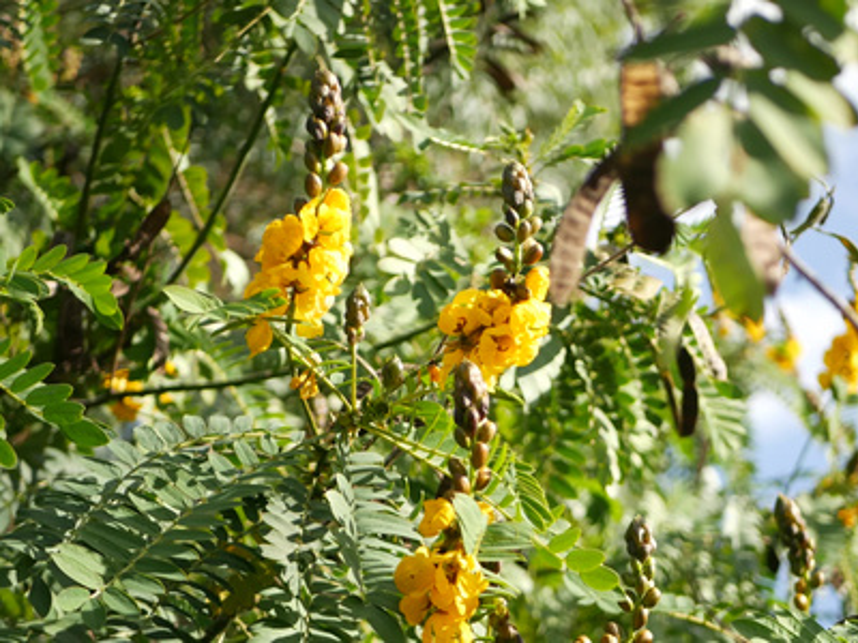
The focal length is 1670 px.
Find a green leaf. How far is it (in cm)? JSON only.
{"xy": [732, 266], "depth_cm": 67.0}
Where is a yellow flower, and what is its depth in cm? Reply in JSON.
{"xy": [303, 264], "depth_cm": 101.3}
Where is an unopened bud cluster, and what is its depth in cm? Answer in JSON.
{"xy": [518, 234], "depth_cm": 100.5}
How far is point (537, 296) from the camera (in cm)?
100.6
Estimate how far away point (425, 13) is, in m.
1.305
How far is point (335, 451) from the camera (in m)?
1.006
